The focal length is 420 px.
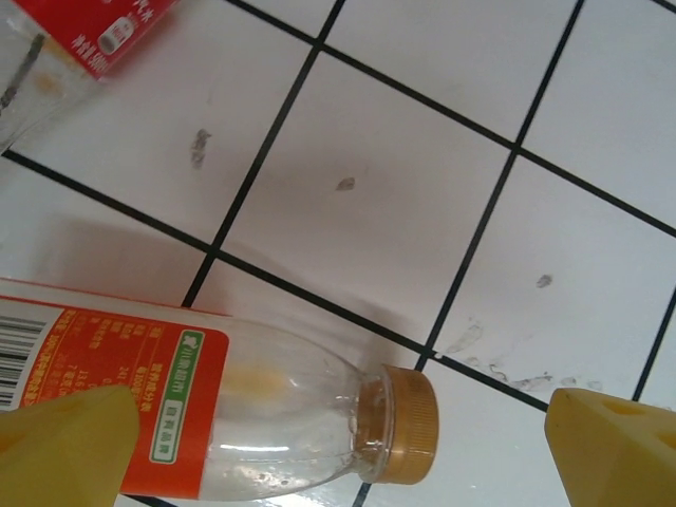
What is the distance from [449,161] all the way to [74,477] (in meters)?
0.168

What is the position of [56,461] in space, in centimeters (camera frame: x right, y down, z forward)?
(-4.7, 3.4, 7.0)

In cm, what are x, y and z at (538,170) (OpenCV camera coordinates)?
(9.2, -3.9, 18.9)

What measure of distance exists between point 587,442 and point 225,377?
8.9 cm

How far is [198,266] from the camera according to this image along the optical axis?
0.560ft

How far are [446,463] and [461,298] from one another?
0.071m

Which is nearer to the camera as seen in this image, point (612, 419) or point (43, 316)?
point (612, 419)

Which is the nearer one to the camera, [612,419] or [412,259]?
[612,419]

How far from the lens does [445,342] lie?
181 millimetres

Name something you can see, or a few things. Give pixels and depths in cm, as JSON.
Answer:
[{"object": "orange-label bottle", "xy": [243, 407], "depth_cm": 11.7}]

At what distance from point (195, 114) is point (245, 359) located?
10.7 cm

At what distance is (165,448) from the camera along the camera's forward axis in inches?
4.32

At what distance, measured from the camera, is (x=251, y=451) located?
0.118 metres

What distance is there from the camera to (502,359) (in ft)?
0.600

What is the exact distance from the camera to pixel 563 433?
0.088 m

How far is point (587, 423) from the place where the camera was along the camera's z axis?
0.262 ft

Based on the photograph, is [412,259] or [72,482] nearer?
[72,482]

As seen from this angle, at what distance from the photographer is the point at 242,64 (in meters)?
0.176
